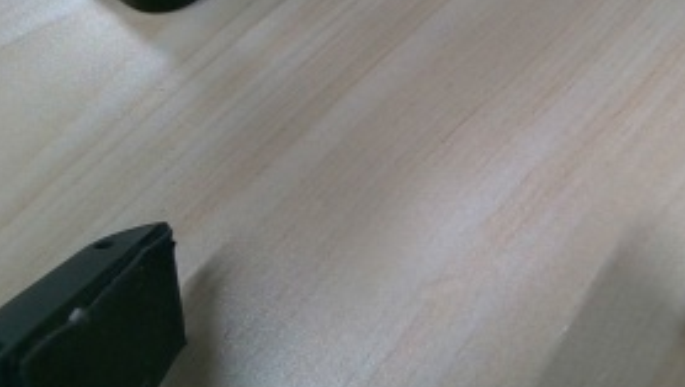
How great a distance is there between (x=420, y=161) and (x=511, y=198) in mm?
21

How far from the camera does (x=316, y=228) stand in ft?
0.36

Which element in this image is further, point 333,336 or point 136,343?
point 333,336

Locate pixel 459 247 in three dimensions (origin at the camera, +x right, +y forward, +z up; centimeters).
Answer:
(2.4, 10.6, -1.1)

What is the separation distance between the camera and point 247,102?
0.409ft

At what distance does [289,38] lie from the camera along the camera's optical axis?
0.13 meters

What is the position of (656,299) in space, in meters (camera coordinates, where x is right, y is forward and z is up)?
(0.061, 0.098, -0.021)

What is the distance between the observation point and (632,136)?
115 mm

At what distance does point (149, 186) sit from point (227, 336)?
0.04 metres

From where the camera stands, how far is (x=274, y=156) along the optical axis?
11.8 centimetres

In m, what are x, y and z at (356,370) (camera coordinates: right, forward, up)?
(0.003, 0.097, -0.032)

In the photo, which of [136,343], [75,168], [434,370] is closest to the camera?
[136,343]

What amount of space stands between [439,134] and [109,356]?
0.08 metres

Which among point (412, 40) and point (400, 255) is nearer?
point (400, 255)

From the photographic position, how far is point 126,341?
2.87 inches

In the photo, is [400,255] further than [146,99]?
No

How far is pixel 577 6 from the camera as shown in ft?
0.43

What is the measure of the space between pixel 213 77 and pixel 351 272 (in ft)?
0.19

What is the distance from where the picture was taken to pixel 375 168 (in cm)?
11.5

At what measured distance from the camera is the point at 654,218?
0.11 m

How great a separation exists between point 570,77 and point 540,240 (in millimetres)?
43

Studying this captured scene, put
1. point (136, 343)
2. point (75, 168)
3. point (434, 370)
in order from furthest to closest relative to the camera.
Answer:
point (75, 168), point (434, 370), point (136, 343)
